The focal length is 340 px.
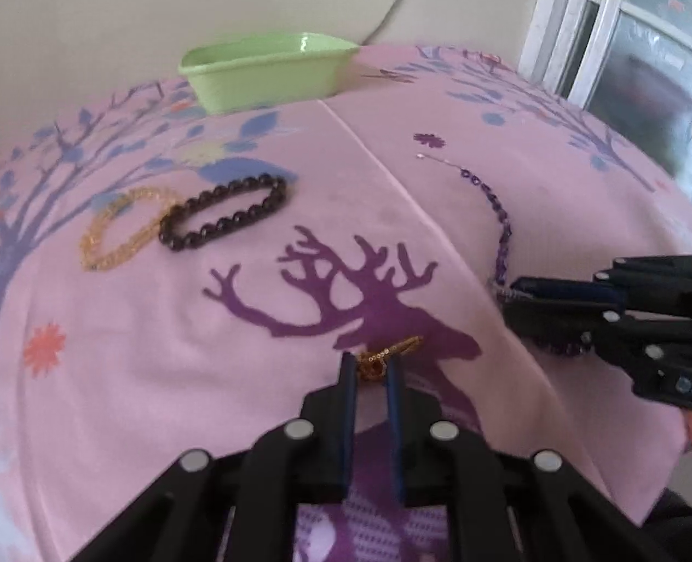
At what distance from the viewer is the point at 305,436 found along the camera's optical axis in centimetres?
7.6

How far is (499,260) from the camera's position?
16.9cm

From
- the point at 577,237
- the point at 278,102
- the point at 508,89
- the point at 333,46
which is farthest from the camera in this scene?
the point at 508,89

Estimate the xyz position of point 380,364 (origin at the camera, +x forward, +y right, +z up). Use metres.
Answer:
(0.129, 0.013, -0.033)

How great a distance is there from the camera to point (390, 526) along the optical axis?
0.302 feet

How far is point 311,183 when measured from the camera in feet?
0.657

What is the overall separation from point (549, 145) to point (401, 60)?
28.9 cm

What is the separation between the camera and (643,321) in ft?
0.304

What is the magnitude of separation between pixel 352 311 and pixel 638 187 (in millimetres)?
363

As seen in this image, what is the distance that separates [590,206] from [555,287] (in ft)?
0.478

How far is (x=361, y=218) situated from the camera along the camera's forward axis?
0.182 metres

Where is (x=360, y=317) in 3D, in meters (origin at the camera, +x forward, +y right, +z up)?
(0.143, 0.006, -0.016)

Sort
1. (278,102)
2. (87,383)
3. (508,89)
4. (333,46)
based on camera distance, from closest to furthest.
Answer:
(87,383) < (278,102) < (333,46) < (508,89)

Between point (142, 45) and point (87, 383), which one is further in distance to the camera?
point (142, 45)

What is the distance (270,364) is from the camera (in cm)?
12.7

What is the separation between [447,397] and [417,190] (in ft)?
0.425

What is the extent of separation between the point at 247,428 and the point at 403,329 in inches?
2.98

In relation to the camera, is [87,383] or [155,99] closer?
[87,383]

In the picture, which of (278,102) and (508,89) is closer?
(278,102)

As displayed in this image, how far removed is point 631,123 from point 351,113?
584 millimetres

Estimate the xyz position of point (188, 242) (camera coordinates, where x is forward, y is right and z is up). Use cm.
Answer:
(16.2, -8.2, 2.0)

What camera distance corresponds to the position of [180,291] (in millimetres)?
144

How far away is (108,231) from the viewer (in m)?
0.168
